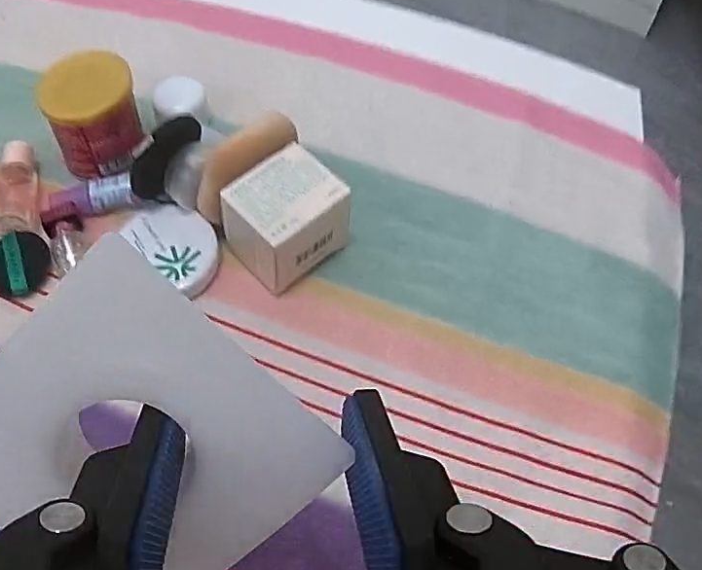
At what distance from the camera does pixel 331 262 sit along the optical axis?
1.092ft

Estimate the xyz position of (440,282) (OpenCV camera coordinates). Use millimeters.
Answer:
(51, -1, 335)

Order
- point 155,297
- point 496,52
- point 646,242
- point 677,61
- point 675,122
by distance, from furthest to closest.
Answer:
point 677,61
point 675,122
point 496,52
point 646,242
point 155,297

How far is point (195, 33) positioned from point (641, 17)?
3.742 ft

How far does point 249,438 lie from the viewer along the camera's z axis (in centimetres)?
11.2

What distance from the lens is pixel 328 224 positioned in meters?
0.299

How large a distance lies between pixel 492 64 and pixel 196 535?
1.325 ft

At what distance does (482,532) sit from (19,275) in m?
0.301

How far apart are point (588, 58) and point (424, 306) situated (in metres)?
1.054

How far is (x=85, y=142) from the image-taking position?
0.987ft

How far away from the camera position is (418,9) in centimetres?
114.1

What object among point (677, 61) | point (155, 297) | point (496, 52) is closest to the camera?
point (155, 297)

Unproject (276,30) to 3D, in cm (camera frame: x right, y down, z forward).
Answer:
(-5.2, -19.0, 41.6)

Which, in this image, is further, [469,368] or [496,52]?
[496,52]

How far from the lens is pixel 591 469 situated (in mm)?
295

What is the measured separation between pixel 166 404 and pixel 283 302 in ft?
0.698

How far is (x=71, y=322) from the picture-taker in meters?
0.099

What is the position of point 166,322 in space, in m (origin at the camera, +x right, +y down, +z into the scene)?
(-0.033, 0.007, 0.103)

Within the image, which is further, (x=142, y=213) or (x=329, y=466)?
(x=142, y=213)

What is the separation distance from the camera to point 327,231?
0.303m

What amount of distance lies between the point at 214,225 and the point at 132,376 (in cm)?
23.5

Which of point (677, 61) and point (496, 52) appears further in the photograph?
point (677, 61)

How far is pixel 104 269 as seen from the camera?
0.099 metres
